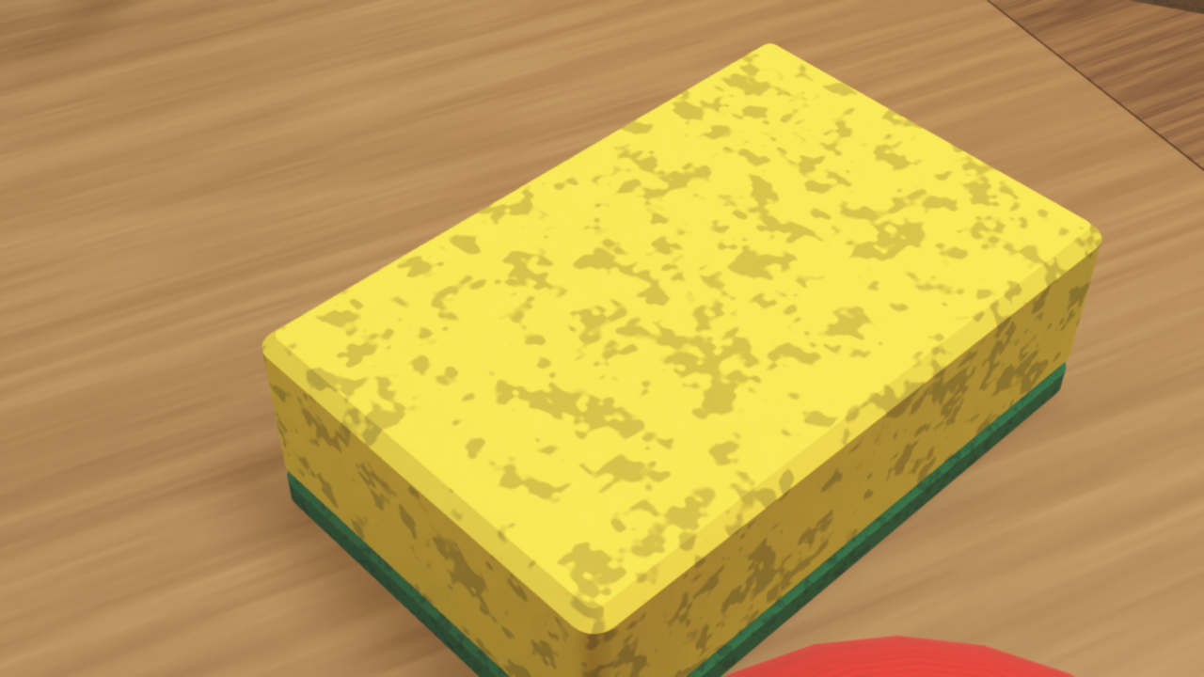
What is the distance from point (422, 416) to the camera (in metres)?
0.21

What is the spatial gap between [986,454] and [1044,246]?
0.03m

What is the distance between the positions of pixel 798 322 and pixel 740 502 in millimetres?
32

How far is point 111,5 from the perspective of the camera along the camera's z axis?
332mm

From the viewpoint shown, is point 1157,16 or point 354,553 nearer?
point 354,553

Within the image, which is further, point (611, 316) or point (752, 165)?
point (752, 165)

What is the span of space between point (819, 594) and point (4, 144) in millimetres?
168

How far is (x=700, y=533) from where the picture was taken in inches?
7.72

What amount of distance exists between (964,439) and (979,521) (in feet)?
0.04

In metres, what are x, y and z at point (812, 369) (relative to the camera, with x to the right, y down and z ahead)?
(0.027, 0.004, 0.215)

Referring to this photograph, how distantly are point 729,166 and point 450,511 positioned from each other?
73 mm

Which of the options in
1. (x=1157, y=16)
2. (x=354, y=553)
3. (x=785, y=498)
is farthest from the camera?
(x=1157, y=16)

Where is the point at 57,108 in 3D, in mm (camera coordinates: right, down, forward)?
(-99, -42, 308)

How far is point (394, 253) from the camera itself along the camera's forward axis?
0.28 metres

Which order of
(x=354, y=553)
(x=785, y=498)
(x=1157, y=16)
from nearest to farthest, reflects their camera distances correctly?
(x=785, y=498), (x=354, y=553), (x=1157, y=16)

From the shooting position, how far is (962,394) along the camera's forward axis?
0.23m

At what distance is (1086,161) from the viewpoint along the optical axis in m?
0.30

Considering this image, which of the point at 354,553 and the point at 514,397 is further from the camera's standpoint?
the point at 354,553

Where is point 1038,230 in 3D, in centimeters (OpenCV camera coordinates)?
(6.1, -1.5, 23.4)

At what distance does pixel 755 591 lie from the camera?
213mm

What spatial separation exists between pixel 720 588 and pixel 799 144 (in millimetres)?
75

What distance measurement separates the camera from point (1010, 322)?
226 mm

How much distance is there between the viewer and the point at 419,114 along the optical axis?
0.31 meters
